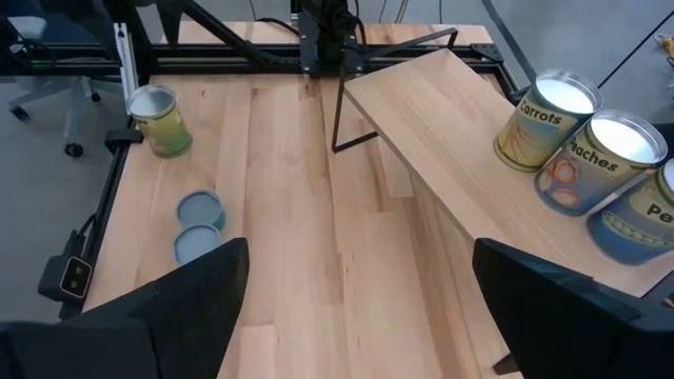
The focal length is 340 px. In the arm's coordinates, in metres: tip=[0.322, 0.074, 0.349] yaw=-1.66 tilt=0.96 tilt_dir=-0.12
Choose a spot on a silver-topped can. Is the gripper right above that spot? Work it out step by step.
Silver-topped can: at (630, 227)
Going straight down, the gripper lands at: (326, 378)
Gap right in the image ≈ 0.287 m
Gap up in the image ≈ 0.113 m
Image right, in the arm's axes = (cos(yaw), sin(yaw)) = (cos(-1.66), sin(-1.66)) = (-0.089, -0.996)
Image up, in the arm's axes = (-sin(yaw), cos(yaw)) = (0.996, -0.089)
Move = gap right * image right + gap up * image up = 0.287 * (-0.089, -0.996) + 0.113 * (0.996, -0.089) = (0.087, -0.296) m
New position = tip + move = (0.322, 0.074) + (0.087, -0.296) = (0.409, -0.222) m
Length of the move = sqrt(0.087^2 + (-0.296)^2) = 0.309 m
Lined up (within 0.02 m)? 0.309 >= 0.02, so no
